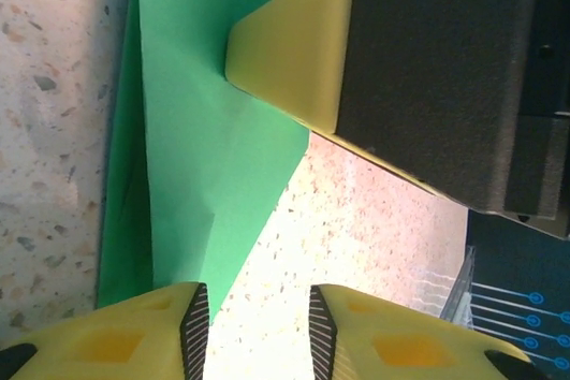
From the fingertips, how far forward (along the gripper axis) is the paper @ x=201, y=151 in centimeters?
=> about 3.4 centimeters
To point the jaws dead-on at the paper @ x=201, y=151, how much should they move horizontally and vertically in the gripper's frame in centimeters?
=> 1.6 centimeters to the left, 2.0 centimeters up
